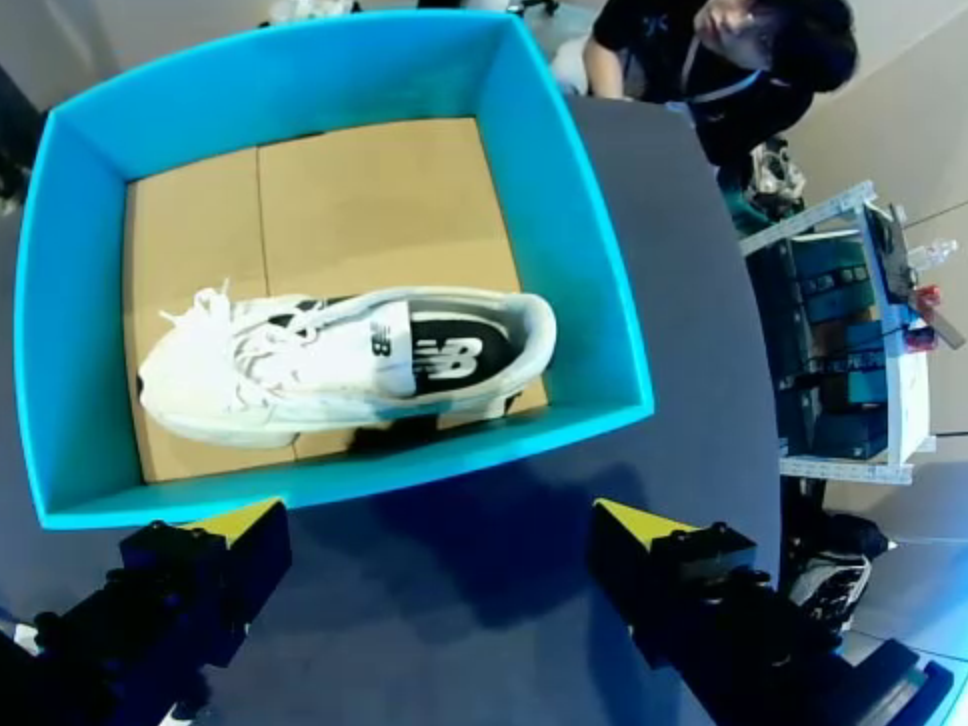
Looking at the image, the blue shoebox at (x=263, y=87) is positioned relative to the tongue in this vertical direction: up.
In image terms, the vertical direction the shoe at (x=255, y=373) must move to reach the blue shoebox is up.
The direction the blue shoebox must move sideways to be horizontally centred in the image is right.
